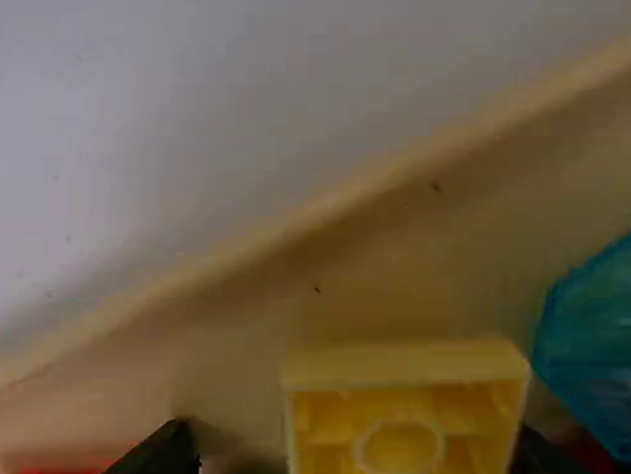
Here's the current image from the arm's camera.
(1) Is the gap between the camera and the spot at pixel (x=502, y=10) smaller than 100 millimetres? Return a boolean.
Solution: True
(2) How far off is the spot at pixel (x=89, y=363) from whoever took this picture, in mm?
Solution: 87 millimetres
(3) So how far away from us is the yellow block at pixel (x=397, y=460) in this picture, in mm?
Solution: 71 millimetres
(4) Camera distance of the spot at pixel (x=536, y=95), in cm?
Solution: 6.9 centimetres
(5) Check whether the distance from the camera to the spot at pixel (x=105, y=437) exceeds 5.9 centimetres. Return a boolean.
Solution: True
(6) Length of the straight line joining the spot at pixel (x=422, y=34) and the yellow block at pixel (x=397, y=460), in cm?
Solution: 6.0 centimetres
